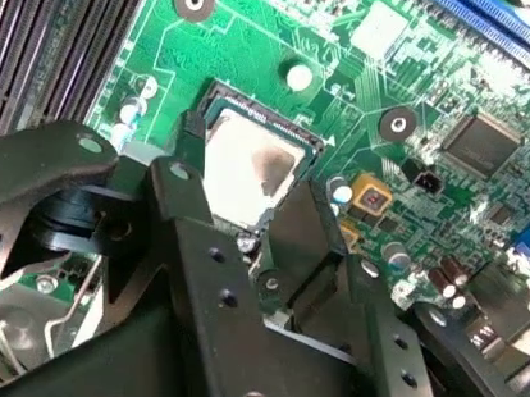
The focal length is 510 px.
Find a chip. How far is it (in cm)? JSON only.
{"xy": [480, 145], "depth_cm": 16.5}
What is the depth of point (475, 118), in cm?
16.1
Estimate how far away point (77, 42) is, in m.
0.145
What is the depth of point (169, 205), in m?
0.100
